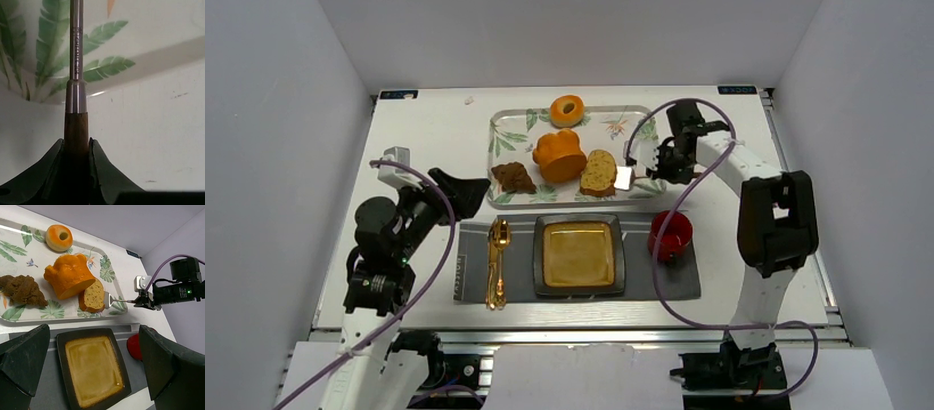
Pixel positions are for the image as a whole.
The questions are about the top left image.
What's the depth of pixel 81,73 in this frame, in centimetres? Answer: 12.1 cm.
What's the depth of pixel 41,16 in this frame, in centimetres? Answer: 14.4 cm.
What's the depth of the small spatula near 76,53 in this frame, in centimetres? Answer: 11.9 cm.
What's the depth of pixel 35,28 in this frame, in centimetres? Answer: 14.7 cm.
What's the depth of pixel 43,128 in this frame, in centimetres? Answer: 19.0 cm.
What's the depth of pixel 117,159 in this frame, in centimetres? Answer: 23.6 cm.
